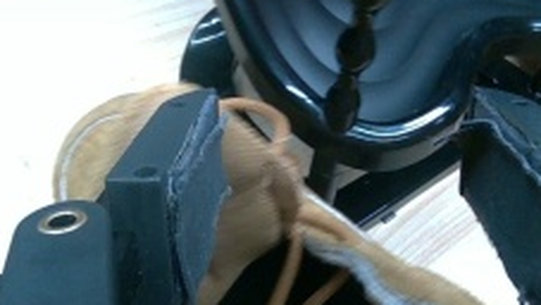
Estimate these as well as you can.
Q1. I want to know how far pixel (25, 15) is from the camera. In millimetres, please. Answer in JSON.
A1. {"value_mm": 439}

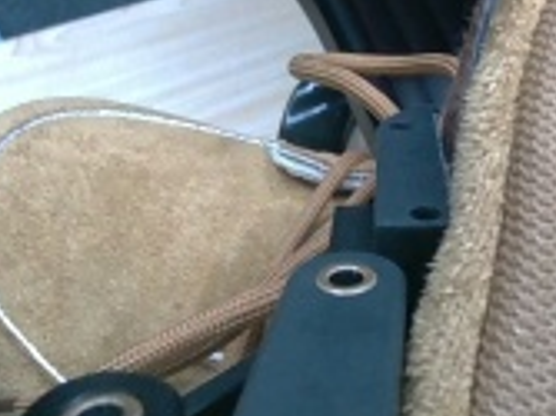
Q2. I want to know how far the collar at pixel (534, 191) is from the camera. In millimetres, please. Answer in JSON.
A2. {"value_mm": 77}

